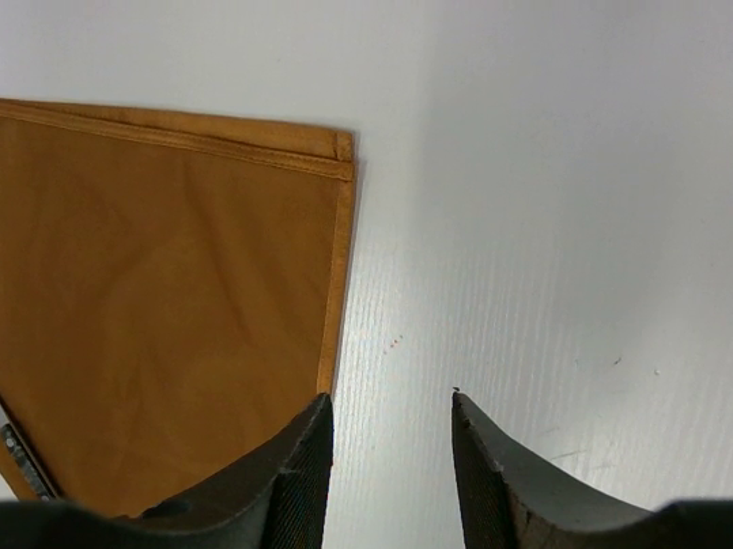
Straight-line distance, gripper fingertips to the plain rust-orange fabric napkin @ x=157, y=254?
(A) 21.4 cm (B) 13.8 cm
A

